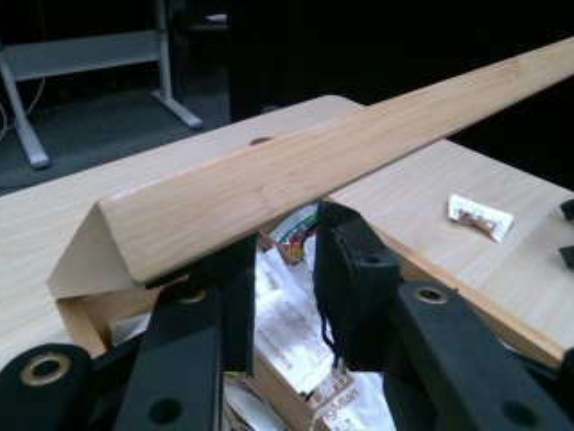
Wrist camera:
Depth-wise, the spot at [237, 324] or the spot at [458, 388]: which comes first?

the spot at [458, 388]

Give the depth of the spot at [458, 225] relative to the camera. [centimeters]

about 47.2 cm

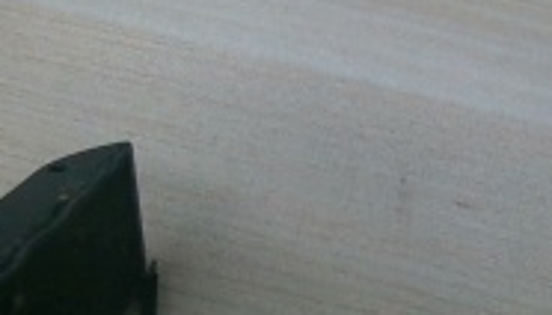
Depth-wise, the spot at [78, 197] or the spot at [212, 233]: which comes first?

the spot at [78, 197]

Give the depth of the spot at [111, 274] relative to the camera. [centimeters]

about 8.2 cm

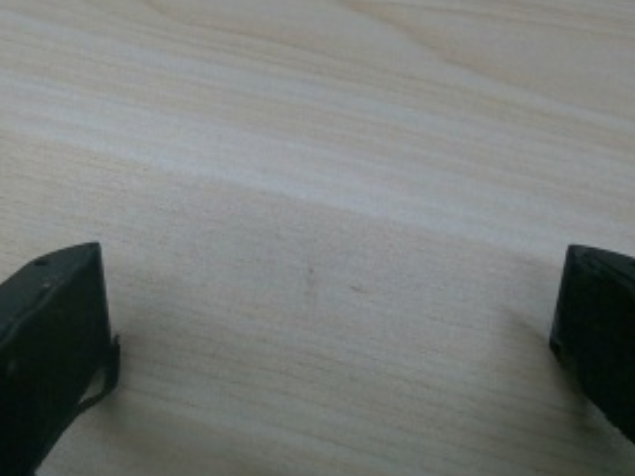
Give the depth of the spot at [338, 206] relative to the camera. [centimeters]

about 11.9 cm

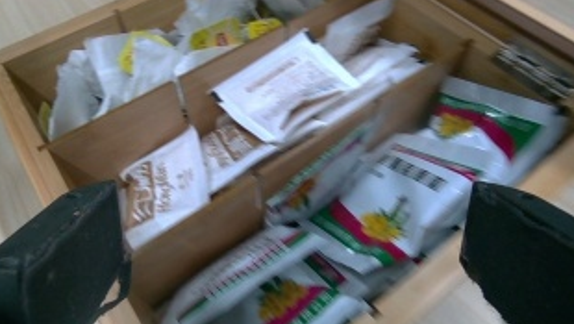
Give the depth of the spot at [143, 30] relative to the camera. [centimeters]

about 24.6 cm

